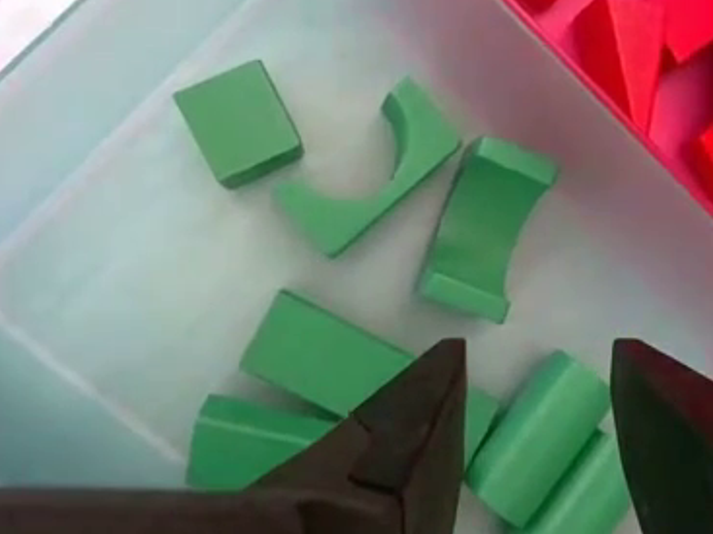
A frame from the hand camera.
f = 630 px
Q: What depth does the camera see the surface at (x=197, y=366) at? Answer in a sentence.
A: The z-distance from the camera to the surface at (x=197, y=366) is 23.9 centimeters.
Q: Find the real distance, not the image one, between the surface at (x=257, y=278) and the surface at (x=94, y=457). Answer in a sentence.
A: In the real scene, the surface at (x=257, y=278) and the surface at (x=94, y=457) are separated by 8.0 centimeters, point to point.
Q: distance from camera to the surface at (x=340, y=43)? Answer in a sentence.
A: The surface at (x=340, y=43) sits 24.0 centimeters from the camera.
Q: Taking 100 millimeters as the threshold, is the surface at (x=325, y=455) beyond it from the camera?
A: Nope.
